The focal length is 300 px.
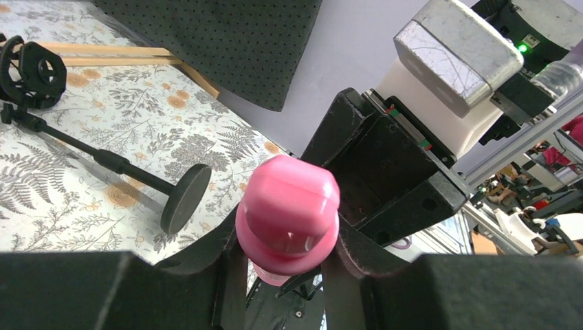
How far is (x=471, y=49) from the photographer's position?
0.10 m

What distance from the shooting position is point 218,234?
9.8cm

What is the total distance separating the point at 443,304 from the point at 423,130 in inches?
5.31

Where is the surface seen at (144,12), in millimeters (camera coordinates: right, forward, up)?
(-344, 675, 359)

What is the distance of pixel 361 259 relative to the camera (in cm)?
7.6

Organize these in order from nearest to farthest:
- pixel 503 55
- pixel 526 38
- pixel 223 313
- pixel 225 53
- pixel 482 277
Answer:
1. pixel 482 277
2. pixel 223 313
3. pixel 503 55
4. pixel 526 38
5. pixel 225 53

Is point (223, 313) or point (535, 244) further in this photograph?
point (535, 244)

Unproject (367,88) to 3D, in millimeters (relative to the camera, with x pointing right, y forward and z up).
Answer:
(177, 702, 190)

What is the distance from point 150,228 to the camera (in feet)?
1.38

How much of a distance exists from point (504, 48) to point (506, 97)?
1.8 centimetres

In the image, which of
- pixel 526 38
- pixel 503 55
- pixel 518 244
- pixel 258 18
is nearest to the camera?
pixel 503 55

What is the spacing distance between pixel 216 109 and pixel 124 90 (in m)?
0.20

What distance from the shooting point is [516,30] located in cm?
14.9

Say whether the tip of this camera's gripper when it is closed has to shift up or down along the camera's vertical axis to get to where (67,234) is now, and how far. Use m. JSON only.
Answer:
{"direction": "down", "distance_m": 0.062}

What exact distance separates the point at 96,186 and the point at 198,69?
403 mm

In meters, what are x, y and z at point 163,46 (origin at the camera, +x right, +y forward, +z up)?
(-0.308, 0.700, 0.291)

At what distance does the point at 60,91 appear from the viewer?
453 millimetres

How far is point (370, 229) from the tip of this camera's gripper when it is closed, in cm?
5.2

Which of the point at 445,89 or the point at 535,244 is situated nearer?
the point at 445,89

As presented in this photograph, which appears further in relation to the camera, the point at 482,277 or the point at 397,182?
the point at 397,182

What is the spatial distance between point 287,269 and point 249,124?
72.1 centimetres

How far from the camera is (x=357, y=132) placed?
0.539ft

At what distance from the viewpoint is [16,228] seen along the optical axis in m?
0.34

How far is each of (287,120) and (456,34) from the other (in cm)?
69.7

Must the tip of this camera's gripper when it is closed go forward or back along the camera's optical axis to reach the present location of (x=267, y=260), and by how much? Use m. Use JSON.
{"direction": "back", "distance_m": 0.056}

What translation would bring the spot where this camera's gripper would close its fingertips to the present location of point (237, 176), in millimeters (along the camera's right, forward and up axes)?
(-109, 444, 2)

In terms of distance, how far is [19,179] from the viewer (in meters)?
0.37
